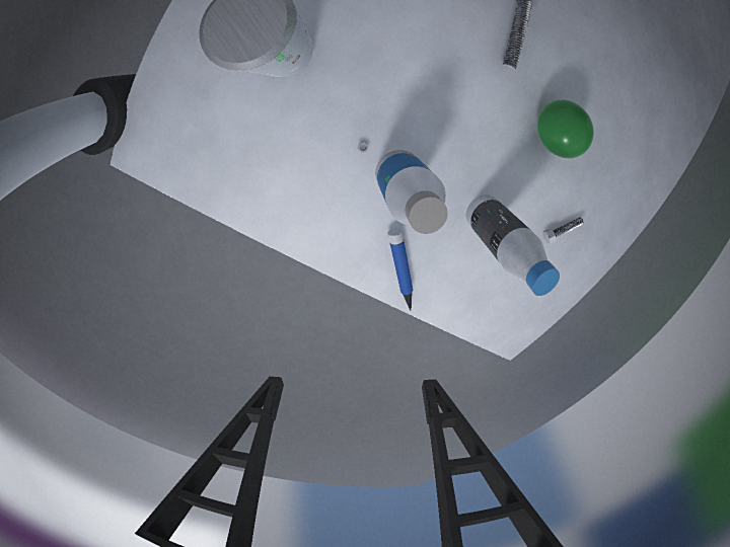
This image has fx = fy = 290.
Query: How far from the camera would you say the bottle at pixel (412, 191) is?
(1) 20.8 cm
(2) 33.4 cm
Result: 1
Query: Can you tell me which is farther away, the can at pixel (256, 36) or the bolt at pixel (518, 32)?
(1) the bolt
(2) the can
Result: 1
Query: Depth of the ball at pixel (565, 129) from the viewer?
(1) 12.4 cm
(2) 20.9 cm
Result: 2
Query: Need depth of the marker at pixel (400, 263) from the camera.
(1) 68.0 cm
(2) 33.9 cm
(3) 8.4 cm
(4) 16.9 cm
Result: 2
Query: What's the depth to the nut at pixel (365, 149)?
(1) 48.6 cm
(2) 26.6 cm
Result: 2
Query: Is the separation between the surface at (443, 292) and the camera under 20 cm?
(1) No
(2) Yes
Result: 1
